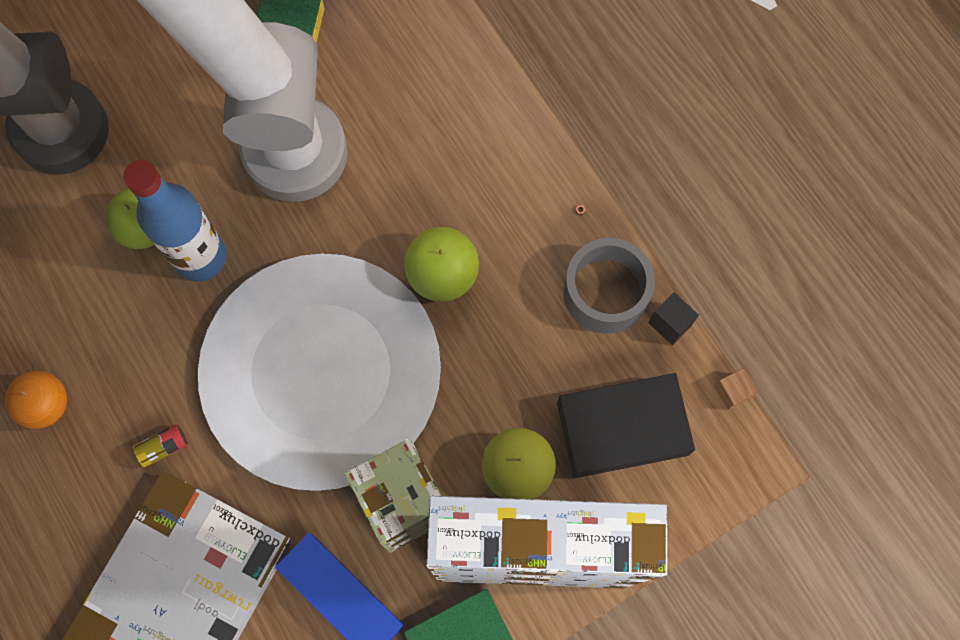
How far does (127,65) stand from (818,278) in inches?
53.33

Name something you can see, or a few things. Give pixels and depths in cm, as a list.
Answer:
- block [673, 318]: 119.4 cm

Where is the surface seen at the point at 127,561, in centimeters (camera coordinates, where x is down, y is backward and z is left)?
(24.5, -115.5, 35.7)

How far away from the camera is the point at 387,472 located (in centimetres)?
107.0

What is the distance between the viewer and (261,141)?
1.143m

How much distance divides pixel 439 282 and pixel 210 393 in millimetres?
271

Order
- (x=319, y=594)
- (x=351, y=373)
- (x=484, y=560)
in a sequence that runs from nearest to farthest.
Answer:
(x=484, y=560) → (x=319, y=594) → (x=351, y=373)

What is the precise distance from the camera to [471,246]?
3.959 ft

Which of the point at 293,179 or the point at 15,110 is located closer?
the point at 15,110

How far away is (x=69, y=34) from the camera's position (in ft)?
4.377

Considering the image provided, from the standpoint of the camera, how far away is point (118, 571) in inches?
45.36

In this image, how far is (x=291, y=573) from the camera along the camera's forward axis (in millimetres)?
1142

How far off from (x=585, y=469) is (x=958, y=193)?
1380 mm

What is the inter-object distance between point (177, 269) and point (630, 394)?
1.642 feet

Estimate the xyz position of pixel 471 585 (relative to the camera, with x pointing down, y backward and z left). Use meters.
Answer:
(0.272, -1.168, 0.009)

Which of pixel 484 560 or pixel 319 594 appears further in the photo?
pixel 319 594

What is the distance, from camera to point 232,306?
48.52 inches

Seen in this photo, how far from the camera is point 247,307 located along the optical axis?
123.4cm
